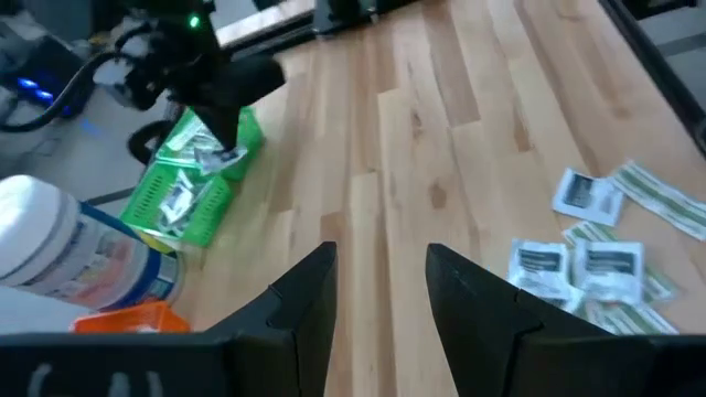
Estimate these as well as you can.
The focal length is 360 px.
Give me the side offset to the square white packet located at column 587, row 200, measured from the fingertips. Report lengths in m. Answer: It comes to 0.219 m right.
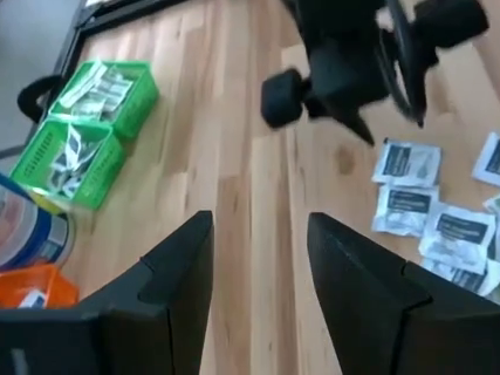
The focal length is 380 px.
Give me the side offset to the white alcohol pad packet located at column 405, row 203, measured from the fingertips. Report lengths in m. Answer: It comes to 0.155 m right.
